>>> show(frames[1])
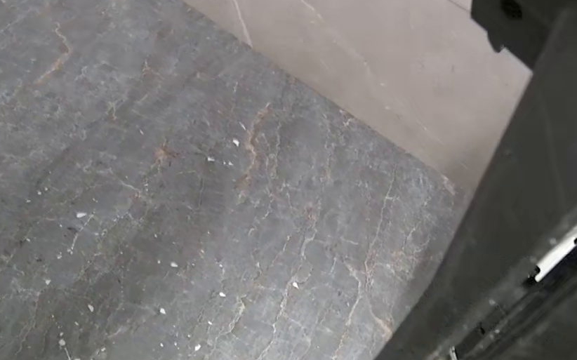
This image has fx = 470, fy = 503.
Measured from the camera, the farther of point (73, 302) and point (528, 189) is point (73, 302).
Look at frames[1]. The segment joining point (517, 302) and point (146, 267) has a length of 44.3 cm.
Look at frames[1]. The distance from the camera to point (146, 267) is 47.0 cm.
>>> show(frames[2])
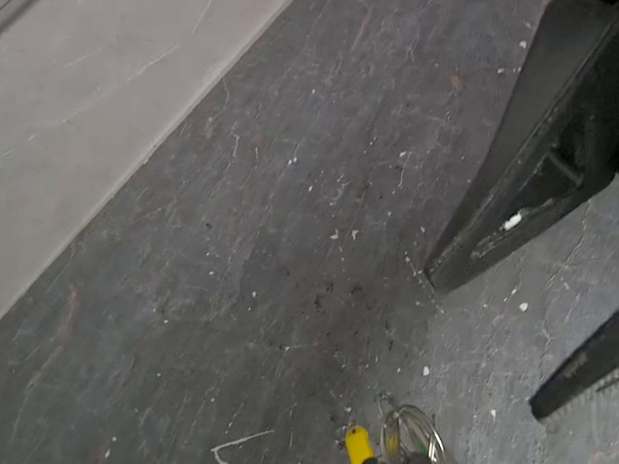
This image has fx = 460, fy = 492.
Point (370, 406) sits 44.5 cm from the camera.
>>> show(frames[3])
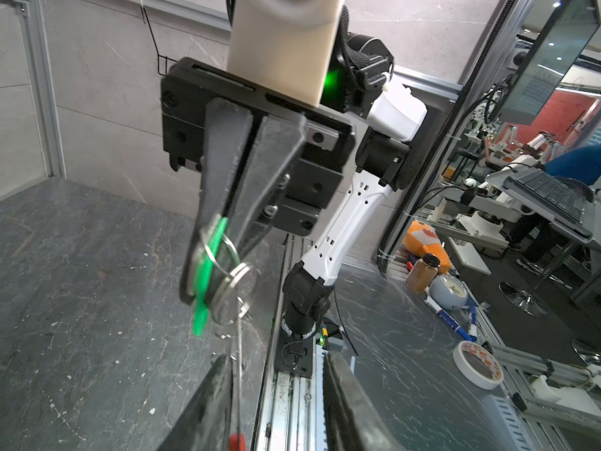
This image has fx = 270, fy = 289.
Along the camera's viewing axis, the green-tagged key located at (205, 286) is 9.1 cm out.
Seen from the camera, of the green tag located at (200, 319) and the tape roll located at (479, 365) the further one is the tape roll.
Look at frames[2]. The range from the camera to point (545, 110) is 10.0 cm.
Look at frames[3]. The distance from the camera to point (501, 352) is 68.7 cm.
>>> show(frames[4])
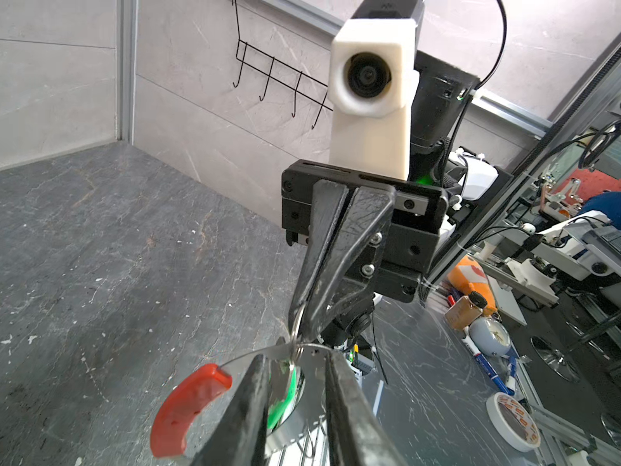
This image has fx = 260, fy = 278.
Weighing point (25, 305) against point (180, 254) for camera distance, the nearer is point (25, 305).
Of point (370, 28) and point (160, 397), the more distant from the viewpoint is point (160, 397).
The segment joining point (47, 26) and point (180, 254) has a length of 52.2 cm.
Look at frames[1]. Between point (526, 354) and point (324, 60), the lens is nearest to point (526, 354).
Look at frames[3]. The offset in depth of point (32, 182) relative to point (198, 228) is 58.7 cm.
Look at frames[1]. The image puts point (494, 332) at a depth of 6.9 cm.
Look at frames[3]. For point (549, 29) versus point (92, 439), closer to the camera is point (92, 439).
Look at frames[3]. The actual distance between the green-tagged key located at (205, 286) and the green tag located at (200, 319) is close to 1.5 cm.
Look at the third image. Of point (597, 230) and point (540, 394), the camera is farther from point (540, 394).
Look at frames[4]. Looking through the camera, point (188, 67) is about 67.2 cm away.
